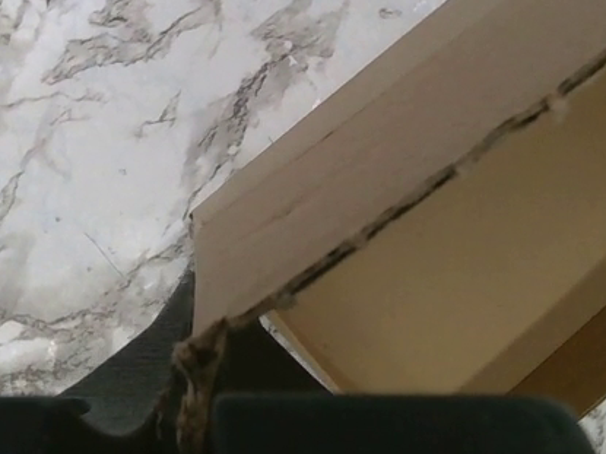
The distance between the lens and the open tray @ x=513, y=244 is 363 mm.
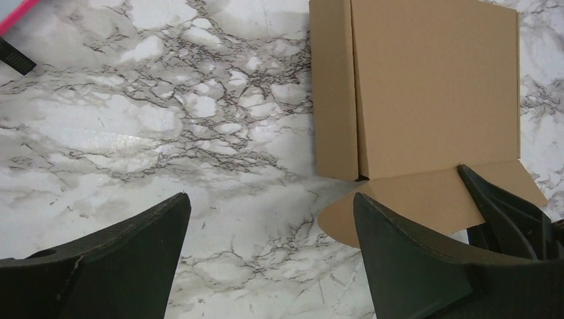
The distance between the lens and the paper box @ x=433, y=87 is 289 mm.
